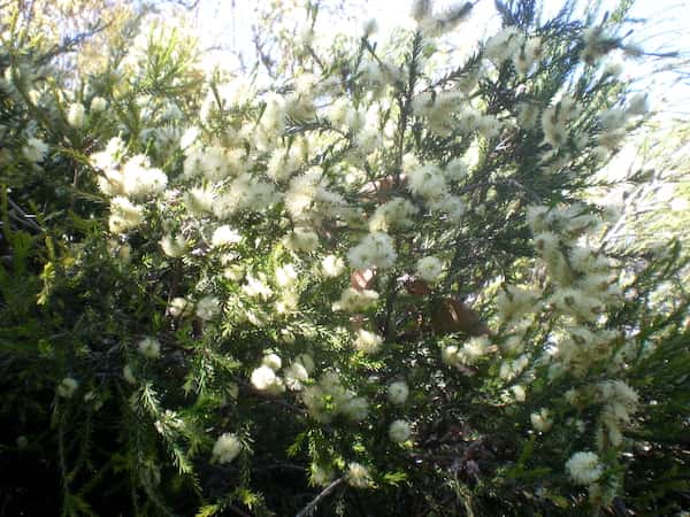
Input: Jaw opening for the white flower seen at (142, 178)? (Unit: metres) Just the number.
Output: 0.032
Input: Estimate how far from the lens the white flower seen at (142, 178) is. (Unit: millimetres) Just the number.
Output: 497
